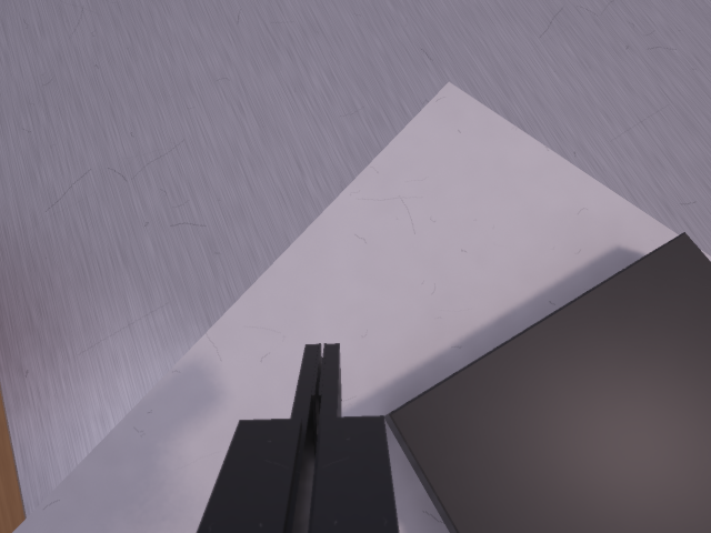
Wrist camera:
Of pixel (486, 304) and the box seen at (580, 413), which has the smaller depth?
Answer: The box seen at (580, 413).
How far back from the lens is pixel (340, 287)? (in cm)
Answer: ~25.1 centimeters.
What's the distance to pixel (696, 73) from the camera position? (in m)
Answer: ~0.304 meters.
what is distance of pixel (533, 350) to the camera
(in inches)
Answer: ~8.3 inches.
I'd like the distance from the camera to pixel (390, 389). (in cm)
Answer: ~23.4 centimeters.
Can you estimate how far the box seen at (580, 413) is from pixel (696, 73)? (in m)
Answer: ~0.245 meters.
